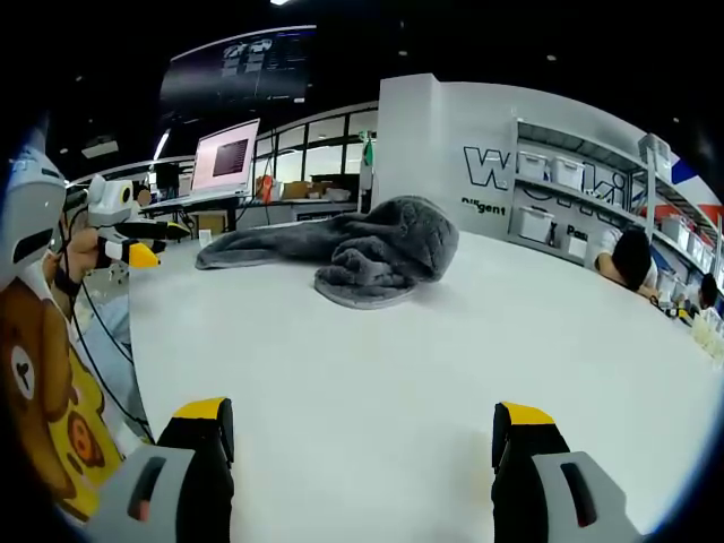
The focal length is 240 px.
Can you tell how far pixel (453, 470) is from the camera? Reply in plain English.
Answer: Its depth is about 93 mm.
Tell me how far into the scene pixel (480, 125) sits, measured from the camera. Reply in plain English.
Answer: Close to 1910 mm.
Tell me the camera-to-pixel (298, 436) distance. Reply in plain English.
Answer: Estimated at 112 mm.
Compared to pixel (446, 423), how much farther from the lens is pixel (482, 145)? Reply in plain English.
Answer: by 1863 mm
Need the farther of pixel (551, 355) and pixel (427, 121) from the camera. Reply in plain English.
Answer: Pixel (427, 121) is more distant.
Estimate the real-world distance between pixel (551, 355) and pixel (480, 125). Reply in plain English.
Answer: I get 2769 mm.
